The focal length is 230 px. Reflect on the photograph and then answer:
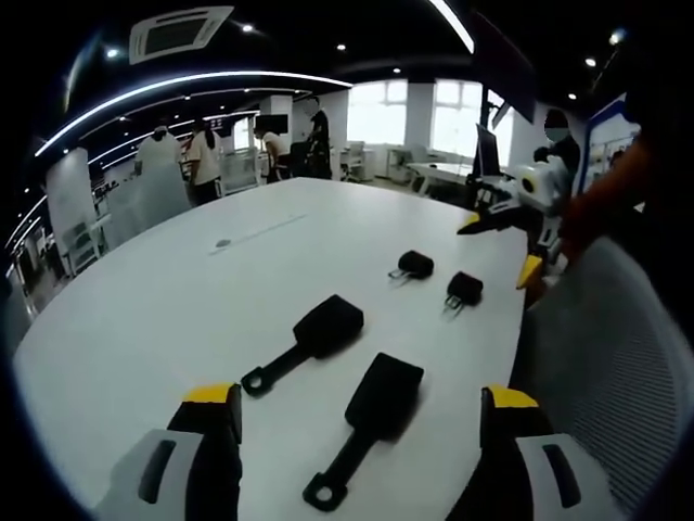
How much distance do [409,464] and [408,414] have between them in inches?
2.00

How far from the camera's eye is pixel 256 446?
0.15 meters

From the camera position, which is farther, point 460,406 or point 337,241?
point 337,241

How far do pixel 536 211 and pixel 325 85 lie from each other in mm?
5900

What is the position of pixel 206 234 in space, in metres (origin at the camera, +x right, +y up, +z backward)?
(-0.412, 0.116, -0.517)

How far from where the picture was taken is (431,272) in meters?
0.38

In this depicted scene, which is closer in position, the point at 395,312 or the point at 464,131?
the point at 395,312

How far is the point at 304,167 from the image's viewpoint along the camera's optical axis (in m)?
2.58

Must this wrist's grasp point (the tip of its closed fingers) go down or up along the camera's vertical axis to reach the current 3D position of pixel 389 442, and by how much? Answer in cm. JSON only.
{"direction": "down", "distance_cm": 8.5}

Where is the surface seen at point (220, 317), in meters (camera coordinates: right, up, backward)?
(-0.195, -0.056, -0.279)

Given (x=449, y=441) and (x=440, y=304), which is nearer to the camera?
(x=449, y=441)

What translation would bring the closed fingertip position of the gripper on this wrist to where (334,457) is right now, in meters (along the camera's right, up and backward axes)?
(-0.024, -0.092, -0.033)

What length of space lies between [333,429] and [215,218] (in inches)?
28.13

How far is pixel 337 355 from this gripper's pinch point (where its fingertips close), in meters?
0.13

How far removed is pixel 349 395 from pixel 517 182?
1.166ft

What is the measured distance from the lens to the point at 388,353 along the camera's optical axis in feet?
0.81

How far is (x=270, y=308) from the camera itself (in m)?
0.30

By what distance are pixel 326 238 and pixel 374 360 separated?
1.093 ft

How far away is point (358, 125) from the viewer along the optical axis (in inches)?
167.46

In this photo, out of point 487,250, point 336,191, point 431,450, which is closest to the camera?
point 431,450

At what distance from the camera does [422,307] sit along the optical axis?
1.012 feet

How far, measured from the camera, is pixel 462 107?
2902 mm

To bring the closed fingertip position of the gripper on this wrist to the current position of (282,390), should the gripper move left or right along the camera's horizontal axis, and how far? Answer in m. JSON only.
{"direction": "left", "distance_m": 0.080}

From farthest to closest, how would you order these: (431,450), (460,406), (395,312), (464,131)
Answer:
(464,131) > (395,312) > (460,406) > (431,450)

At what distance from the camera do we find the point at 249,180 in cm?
249.7

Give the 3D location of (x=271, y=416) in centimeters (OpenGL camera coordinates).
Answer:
(-8.2, -13.0, -17.7)

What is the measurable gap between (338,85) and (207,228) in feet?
17.86
